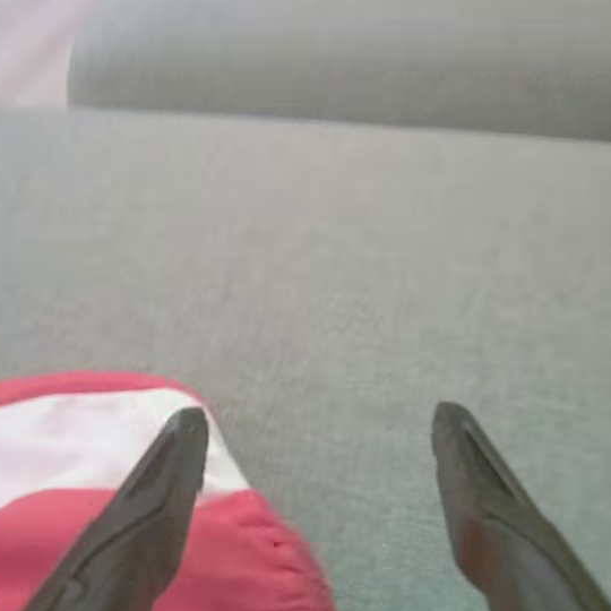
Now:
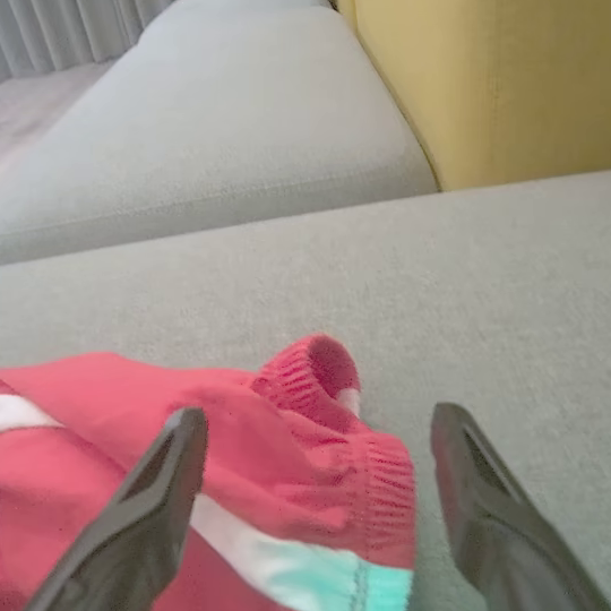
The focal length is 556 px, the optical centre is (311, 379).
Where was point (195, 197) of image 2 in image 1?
[364, 53]
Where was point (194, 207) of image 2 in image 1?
[359, 68]
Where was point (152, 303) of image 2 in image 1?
[272, 274]
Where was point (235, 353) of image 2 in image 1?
[379, 435]
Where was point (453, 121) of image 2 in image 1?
out of view
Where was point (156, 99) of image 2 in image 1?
out of view
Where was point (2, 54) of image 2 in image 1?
out of view
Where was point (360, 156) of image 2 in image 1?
out of view
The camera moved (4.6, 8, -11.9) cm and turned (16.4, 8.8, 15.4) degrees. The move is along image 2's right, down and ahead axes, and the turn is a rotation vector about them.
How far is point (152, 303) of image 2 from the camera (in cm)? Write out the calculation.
Same point in image 1: (272, 274)
Lens distortion: small
With the camera's turn undone = (272, 274) rotated by (-16.4, -8.8, -15.4) degrees = (180, 458)
Shift in y = 458 - 303 = 155 px
Pixels from centre = 458 - 379 = 79 px
Depth = (focal length * move down - pixels from centre * move ahead) / shift = (556 * 8 - 79 * (-11.9)) / 155 = (4448 - (-940.1)) / 155 = 5388.1 / 155 = 34.8 cm
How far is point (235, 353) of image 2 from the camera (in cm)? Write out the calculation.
Same point in image 1: (379, 435)
Lens distortion: small
With the camera's turn undone = (379, 435) rotated by (-16.4, -8.8, -15.4) degrees = (331, 592)
Shift in y = 592 - 353 = 239 px
Pixels from centre = 592 - 379 = 213 px
Depth = (focal length * move down - pixels from centre * move ahead) / shift = (556 * 8 - 213 * (-11.9)) / 239 = (4448 - (-2534.7)) / 239 = 6982.7 / 239 = 29.2 cm
